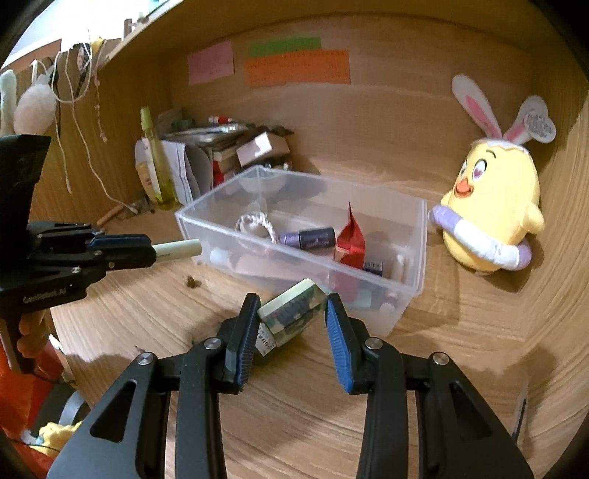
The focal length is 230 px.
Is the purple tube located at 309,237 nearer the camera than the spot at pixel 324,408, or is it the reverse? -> The spot at pixel 324,408
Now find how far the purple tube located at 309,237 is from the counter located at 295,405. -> 0.19 meters
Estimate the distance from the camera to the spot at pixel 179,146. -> 0.33 meters
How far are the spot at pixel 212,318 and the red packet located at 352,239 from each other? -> 0.16 meters
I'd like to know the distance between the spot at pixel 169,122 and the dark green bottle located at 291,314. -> 0.54 meters
